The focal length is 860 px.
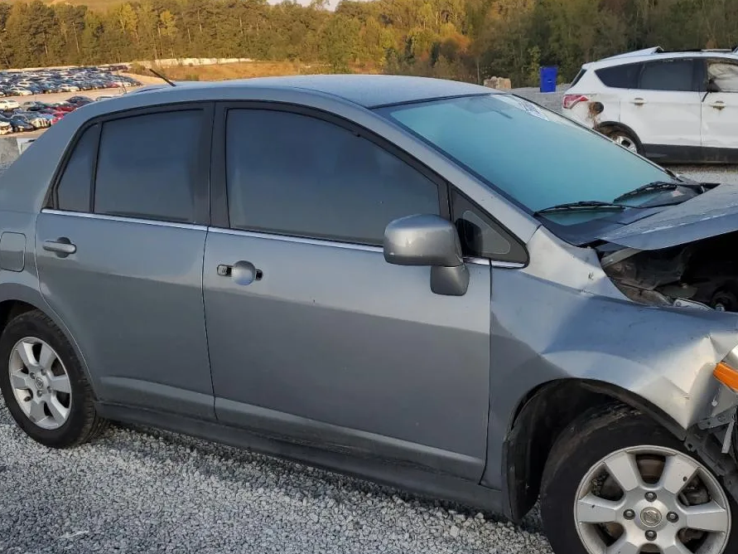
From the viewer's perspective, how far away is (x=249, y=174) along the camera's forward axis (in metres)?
3.58

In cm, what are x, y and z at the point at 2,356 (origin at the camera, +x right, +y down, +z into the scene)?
(-189, 41, 455)

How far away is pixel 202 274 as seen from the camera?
142 inches

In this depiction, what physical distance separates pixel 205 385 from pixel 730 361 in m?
2.18

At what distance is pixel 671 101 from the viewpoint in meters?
11.5

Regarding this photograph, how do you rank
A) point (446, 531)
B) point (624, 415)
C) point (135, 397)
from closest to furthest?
point (624, 415)
point (446, 531)
point (135, 397)

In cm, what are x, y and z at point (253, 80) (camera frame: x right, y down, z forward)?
(-52, -88, 391)

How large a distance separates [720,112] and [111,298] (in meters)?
9.65

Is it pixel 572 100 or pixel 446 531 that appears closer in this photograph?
pixel 446 531

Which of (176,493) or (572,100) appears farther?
(572,100)

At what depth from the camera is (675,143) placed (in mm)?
11642

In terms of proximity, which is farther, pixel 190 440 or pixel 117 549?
pixel 190 440

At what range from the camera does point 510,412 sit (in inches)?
114

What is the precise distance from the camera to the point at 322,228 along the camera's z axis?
11.0 ft

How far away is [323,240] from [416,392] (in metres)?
0.70

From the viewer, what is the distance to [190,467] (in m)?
4.18

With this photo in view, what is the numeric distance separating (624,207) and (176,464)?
96.3 inches

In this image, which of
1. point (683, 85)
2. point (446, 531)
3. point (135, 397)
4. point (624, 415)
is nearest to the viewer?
point (624, 415)

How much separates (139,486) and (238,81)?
6.23 ft

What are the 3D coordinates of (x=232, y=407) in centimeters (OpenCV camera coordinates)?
(-58, 55, 367)

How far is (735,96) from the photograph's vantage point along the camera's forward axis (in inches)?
439

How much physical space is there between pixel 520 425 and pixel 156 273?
1.75 m

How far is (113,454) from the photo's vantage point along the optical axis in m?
4.40
